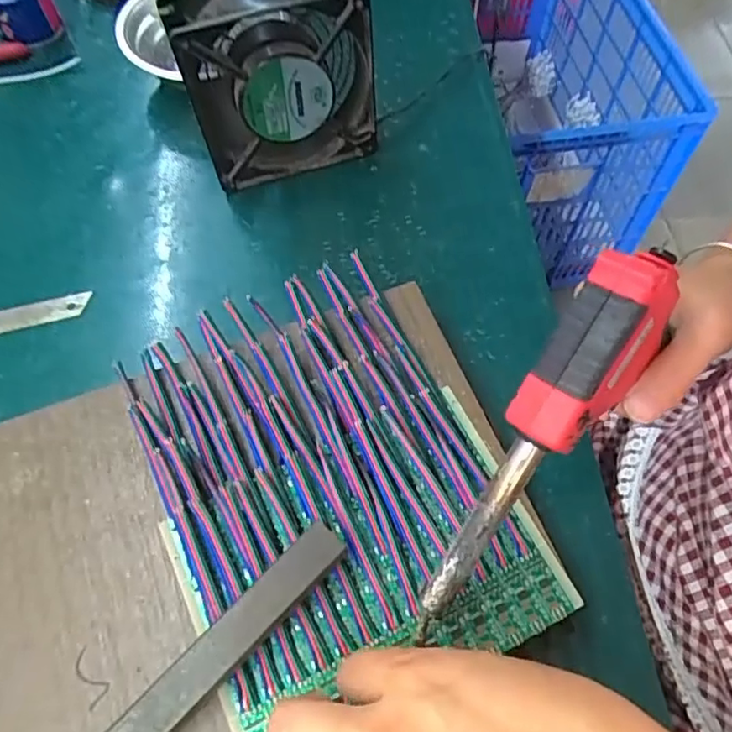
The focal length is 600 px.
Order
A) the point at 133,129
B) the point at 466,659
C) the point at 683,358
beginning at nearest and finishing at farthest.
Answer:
the point at 466,659
the point at 683,358
the point at 133,129

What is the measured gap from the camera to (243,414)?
12.69 inches

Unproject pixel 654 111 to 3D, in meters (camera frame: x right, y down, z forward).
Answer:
(0.504, -0.443, 1.042)

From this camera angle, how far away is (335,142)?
1.479ft

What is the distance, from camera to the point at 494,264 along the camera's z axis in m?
0.420

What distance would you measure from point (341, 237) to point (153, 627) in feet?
0.889

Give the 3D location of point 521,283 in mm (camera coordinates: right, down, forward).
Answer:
(106, -56, 406)

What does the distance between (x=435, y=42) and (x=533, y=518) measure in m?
0.427

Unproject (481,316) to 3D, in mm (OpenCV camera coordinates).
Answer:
(77, -33, 397)

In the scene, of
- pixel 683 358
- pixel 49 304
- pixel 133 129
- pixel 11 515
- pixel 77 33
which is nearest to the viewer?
pixel 683 358

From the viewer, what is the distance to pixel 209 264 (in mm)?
425

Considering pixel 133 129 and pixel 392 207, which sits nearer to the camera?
pixel 392 207

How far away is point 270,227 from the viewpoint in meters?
0.437

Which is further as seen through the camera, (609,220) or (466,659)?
(609,220)

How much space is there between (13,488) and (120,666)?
109 mm

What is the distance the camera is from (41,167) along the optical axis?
47.4 centimetres

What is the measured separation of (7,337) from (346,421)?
0.235 m

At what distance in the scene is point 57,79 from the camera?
0.508 m

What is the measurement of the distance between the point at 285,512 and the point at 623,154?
2.932 feet

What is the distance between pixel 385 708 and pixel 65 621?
0.170m

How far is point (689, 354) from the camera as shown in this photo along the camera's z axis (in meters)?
0.263

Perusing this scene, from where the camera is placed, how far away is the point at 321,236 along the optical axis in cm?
43.0

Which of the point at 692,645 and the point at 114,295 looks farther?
the point at 114,295
